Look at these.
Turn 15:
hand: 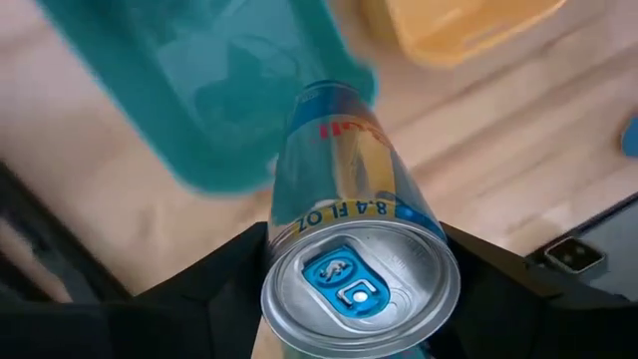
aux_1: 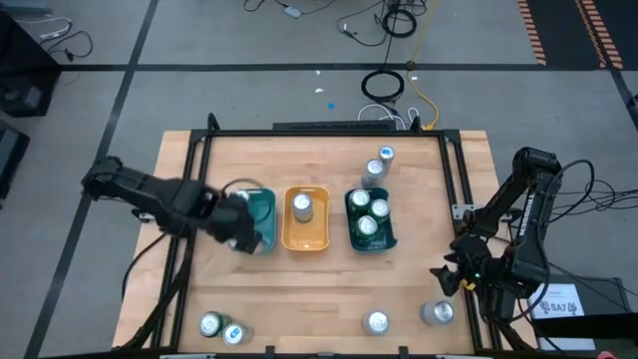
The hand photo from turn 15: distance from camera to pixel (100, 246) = 28.4 centimetres
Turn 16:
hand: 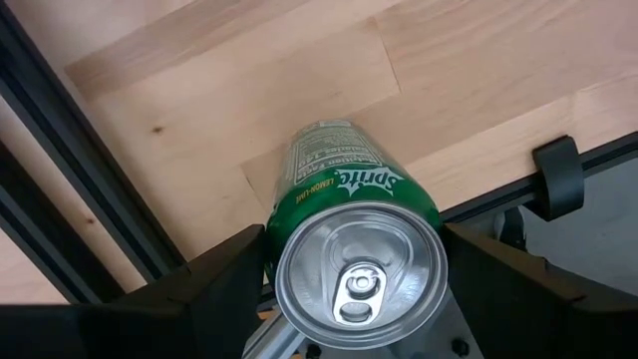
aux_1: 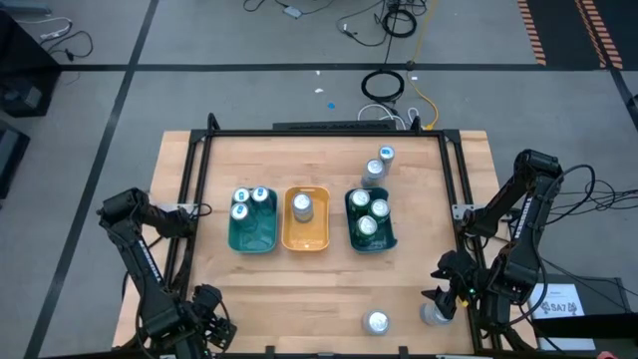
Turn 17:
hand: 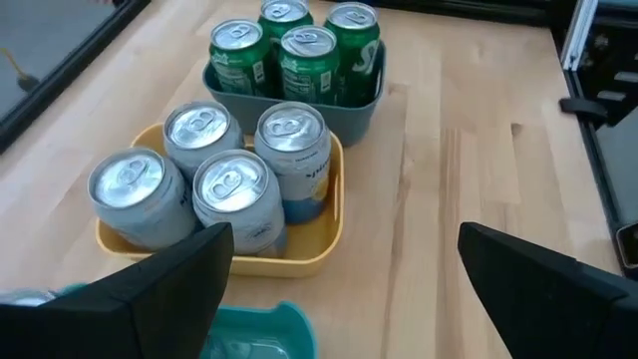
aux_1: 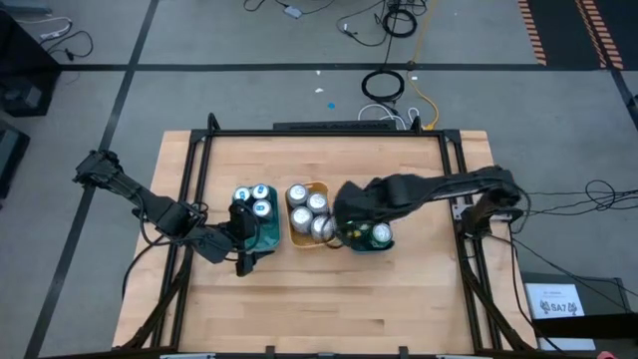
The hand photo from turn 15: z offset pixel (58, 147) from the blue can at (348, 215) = 17.8 centimetres
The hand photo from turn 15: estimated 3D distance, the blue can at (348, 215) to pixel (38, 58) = 28.2 centimetres
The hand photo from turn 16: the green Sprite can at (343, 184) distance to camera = 9.5 centimetres
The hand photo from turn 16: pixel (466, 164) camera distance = 22.1 centimetres
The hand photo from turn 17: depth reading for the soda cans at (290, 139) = 25.7 centimetres
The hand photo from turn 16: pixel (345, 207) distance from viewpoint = 9.0 centimetres
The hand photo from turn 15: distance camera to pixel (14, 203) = 24.9 centimetres
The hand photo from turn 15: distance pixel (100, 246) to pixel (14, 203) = 6.9 centimetres
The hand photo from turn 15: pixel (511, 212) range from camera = 37.2 centimetres
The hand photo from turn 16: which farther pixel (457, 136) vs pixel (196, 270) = pixel (457, 136)
